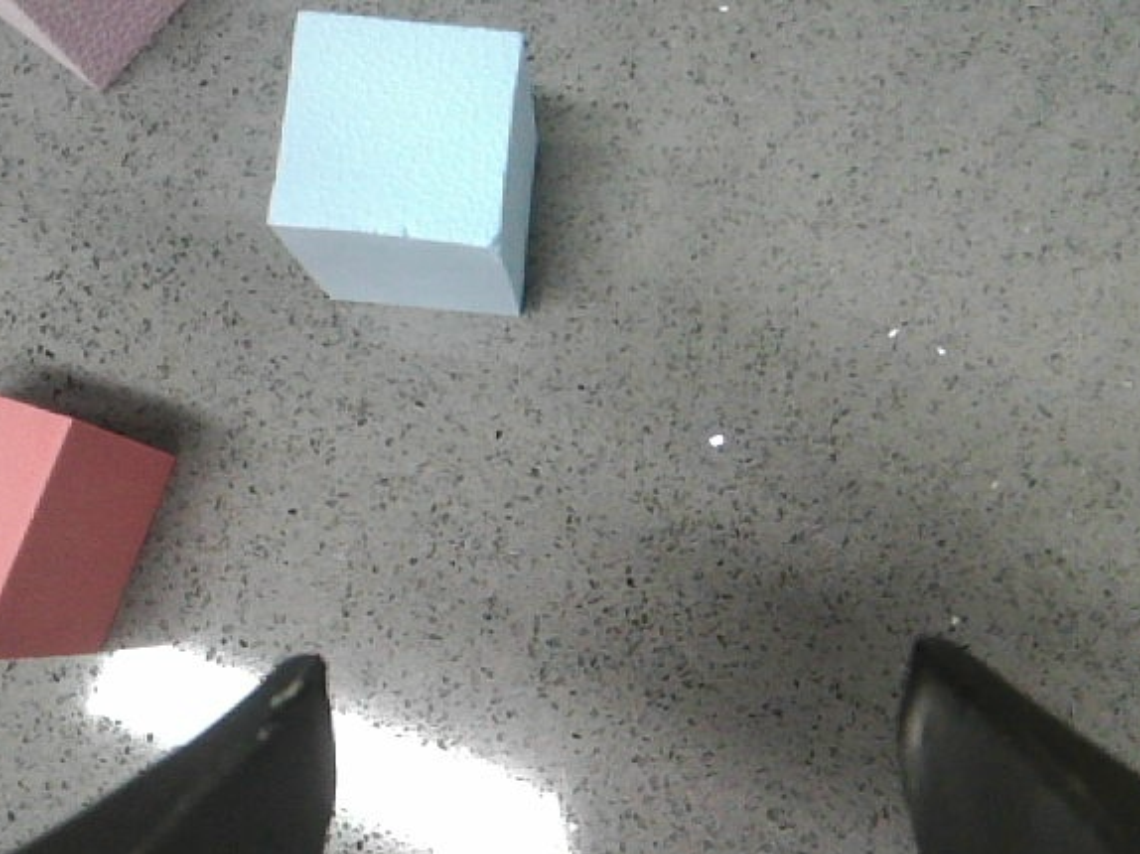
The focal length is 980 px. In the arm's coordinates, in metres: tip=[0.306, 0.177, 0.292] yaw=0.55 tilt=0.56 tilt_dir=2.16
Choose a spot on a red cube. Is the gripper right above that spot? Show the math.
Red cube: pixel (72, 487)
Going straight down, the gripper lands at: (651, 682)
Error right in the image ~ -0.145 m
Error up in the image ~ 0.052 m
Image right, in the arm's axes = (cos(yaw), sin(yaw)) = (cos(0.55), sin(0.55)) = (0.853, 0.523)
Image up, in the arm's axes = (-sin(yaw), cos(yaw)) = (-0.523, 0.853)
Move = error right * image right + error up * image up = -0.145 * (0.853, 0.523) + 0.052 * (-0.523, 0.853) = (-0.151, -0.031) m
Target = tip + move = (0.306, 0.177) + (-0.151, -0.031) = (0.155, 0.146) m
Distance to move = sqrt((-0.151)**2 + (-0.031)**2) = 0.154 m
Lined up (within 0.02 m)? 0.154 >= 0.02, so no
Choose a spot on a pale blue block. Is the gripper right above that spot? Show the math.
Pale blue block: pixel (404, 187)
Going straight down, the gripper lands at: (651, 682)
Error right in the image ~ -0.059 m
Error up in the image ~ 0.124 m
Image right, in the arm's axes = (cos(yaw), sin(yaw)) = (cos(0.55), sin(0.55)) = (0.853, 0.523)
Image up, in the arm's axes = (-sin(yaw), cos(yaw)) = (-0.523, 0.853)
Move = error right * image right + error up * image up = -0.059 * (0.853, 0.523) + 0.124 * (-0.523, 0.853) = (-0.115, 0.075) m
Target = tip + move = (0.306, 0.177) + (-0.115, 0.075) = (0.191, 0.252) m
Distance to move = sqrt((-0.115)**2 + 0.075**2) = 0.137 m
Lined up (within 0.02 m)? 0.137 >= 0.02, so no
